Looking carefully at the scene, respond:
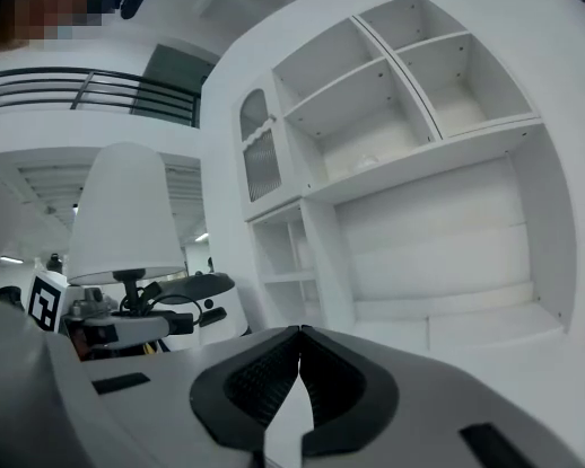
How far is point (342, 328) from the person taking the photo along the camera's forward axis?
1.765 feet

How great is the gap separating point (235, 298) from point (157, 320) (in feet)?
3.024

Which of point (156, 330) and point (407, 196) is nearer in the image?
point (156, 330)

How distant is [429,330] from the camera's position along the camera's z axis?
0.387 metres

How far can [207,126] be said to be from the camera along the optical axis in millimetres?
1690

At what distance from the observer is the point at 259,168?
24.80 inches

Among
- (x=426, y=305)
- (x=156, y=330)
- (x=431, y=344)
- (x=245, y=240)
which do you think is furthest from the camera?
(x=245, y=240)

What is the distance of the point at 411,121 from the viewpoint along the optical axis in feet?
1.429

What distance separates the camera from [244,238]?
3.983 ft

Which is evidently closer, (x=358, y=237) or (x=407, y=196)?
(x=407, y=196)

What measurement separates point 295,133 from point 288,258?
21.33 inches

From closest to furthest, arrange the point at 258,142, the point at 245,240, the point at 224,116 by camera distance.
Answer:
the point at 258,142, the point at 245,240, the point at 224,116

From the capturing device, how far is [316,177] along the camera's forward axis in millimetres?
620

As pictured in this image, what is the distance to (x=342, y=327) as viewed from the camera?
1.772 ft

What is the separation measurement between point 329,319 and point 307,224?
30.4 cm

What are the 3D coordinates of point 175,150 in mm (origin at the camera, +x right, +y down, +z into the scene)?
(-1347, -960, 1651)

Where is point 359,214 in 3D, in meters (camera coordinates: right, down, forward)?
(0.263, -0.076, 0.639)

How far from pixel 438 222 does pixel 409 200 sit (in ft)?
0.415

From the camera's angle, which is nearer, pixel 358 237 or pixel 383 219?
pixel 383 219

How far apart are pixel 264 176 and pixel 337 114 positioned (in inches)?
14.39

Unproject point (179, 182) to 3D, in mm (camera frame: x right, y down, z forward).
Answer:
(-1876, -860, 2492)

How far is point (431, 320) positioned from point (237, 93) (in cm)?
199.8

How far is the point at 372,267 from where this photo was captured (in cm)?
61.6
